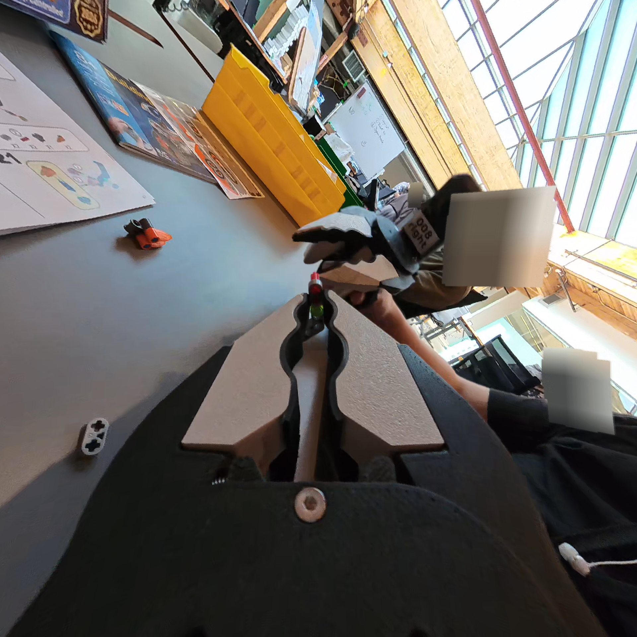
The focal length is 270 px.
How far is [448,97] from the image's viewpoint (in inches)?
196.68

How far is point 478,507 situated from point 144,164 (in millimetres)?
328

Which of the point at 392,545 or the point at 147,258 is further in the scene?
the point at 147,258

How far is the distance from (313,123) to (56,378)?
4.642 ft

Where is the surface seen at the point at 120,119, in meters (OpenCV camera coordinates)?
(-0.181, -0.182, 0.245)

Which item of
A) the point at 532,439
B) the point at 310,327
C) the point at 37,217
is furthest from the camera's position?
the point at 532,439

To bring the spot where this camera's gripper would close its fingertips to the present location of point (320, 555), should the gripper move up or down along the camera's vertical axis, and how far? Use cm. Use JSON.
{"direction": "down", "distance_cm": 5.3}

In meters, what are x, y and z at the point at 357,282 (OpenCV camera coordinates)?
(0.031, -0.029, 0.216)

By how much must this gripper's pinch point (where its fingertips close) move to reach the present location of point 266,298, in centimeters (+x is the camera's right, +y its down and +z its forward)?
(-5.6, -0.8, 13.8)

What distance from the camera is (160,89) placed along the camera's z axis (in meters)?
0.37

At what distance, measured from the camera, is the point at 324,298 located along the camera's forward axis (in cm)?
12.5

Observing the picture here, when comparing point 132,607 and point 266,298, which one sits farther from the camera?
point 266,298

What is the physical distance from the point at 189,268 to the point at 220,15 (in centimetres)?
505.8

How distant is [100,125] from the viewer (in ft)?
0.75

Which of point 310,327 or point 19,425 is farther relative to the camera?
point 310,327

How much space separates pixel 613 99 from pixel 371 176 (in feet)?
15.46

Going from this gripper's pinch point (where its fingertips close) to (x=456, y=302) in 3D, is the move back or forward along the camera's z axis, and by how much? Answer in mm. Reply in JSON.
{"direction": "forward", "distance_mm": 1046}

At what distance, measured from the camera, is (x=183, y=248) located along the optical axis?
0.746ft

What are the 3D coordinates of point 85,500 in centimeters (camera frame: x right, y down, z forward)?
(-9.0, 7.1, 10.4)

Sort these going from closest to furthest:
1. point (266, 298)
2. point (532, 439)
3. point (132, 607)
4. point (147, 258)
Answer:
1. point (132, 607)
2. point (147, 258)
3. point (266, 298)
4. point (532, 439)

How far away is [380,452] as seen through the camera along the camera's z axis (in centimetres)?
6.4

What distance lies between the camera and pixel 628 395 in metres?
3.85

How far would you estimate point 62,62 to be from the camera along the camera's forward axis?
0.766 ft

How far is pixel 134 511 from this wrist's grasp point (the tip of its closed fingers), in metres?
0.12

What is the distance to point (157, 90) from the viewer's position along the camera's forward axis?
357 millimetres

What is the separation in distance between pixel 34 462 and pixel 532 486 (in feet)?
1.35

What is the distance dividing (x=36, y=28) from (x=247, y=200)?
22.8 centimetres
